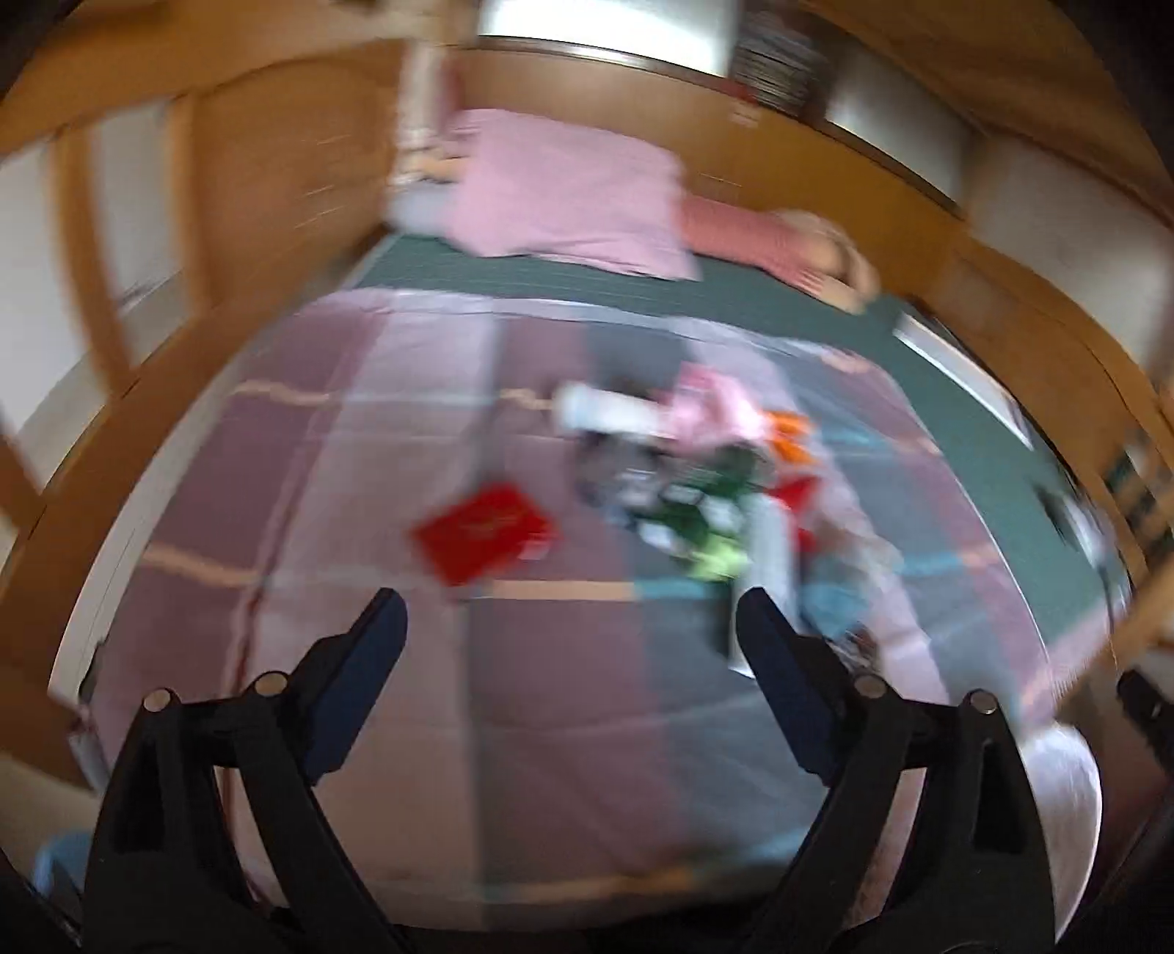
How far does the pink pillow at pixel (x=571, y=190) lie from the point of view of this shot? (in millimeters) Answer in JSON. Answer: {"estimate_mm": 719}
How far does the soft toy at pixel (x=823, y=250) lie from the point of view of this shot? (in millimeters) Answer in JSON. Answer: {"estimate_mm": 930}
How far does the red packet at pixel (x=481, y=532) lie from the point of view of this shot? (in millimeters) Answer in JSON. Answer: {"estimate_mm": 290}
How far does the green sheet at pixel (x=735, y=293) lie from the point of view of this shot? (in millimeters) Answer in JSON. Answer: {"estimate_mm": 784}
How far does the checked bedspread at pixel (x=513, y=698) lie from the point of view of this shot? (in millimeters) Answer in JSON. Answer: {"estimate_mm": 233}
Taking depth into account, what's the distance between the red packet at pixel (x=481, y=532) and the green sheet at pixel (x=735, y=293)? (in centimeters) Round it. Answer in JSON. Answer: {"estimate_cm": 73}
